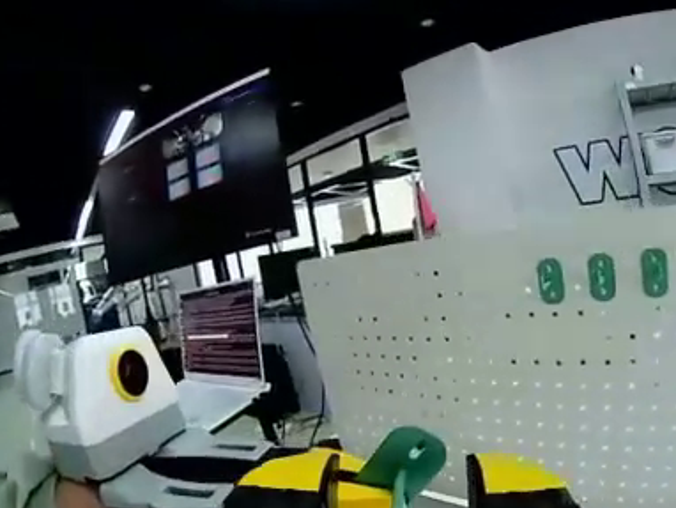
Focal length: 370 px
Query: Depth ordering question: the point at column 356, row 138 in front of the point at column 599, row 107 relative to the camera?
Result: no
Query: How much farther off is the point at column 353, row 172 than the point at column 363, row 298 (feet)?
Result: about 13.0 feet
Query: how far away is the point at column 560, row 142 from the camera in this shot
Report lengths in feet.
Result: about 7.6 feet
Query: Could you tell me how far apart the point at column 397, row 207 and the point at column 560, row 142 really are (feet)?
Result: about 6.5 feet
Query: distance from camera to the point at column 80, row 259 (feet)?
Result: about 15.3 feet
Query: Distance of the point at column 397, row 207 from the lens (feet)?
Result: about 13.1 feet
